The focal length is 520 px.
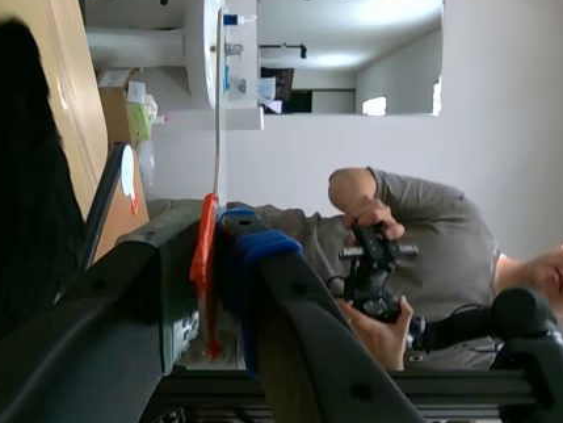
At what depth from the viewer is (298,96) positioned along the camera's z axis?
2381 millimetres

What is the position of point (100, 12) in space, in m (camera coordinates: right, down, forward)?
(-0.769, -0.845, 2.139)

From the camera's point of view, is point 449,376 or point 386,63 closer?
point 449,376

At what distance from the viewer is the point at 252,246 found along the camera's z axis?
9.7 cm

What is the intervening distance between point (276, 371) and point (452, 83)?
7.641 ft

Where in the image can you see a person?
(425, 246)

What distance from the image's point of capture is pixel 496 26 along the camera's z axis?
7.145 ft

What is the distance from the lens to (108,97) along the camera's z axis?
1.91m

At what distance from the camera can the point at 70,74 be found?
480mm

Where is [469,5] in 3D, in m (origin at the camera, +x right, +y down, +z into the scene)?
(0.785, -0.861, 2.166)

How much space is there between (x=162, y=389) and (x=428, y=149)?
1784mm

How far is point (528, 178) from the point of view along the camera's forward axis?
2.27 meters

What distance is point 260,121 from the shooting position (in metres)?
2.07

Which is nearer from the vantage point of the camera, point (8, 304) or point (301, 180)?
point (8, 304)

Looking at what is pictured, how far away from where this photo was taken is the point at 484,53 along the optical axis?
2197mm

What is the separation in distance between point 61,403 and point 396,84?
8.019 ft

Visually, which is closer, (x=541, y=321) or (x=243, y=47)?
(x=541, y=321)

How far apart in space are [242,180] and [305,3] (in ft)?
2.72
